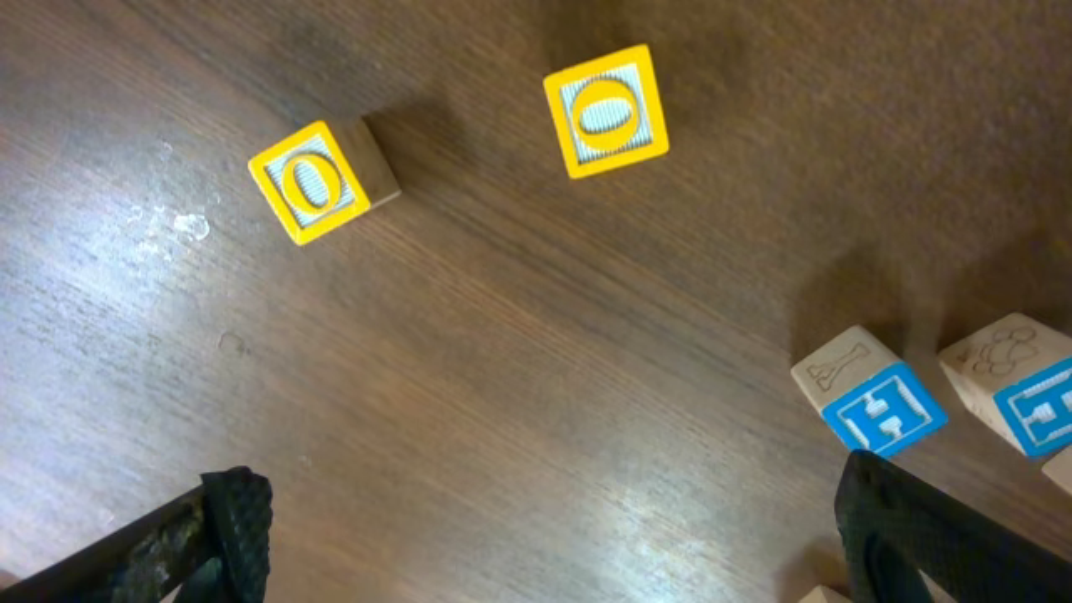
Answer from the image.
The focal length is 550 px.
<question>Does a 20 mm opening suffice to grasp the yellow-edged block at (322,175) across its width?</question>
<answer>no</answer>
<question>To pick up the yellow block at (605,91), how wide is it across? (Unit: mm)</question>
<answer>Looks like 29 mm.</answer>
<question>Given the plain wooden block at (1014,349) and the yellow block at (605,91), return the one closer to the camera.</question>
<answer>The yellow block is nearer.</answer>
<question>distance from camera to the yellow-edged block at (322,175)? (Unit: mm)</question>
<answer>It's about 168 mm away.</answer>
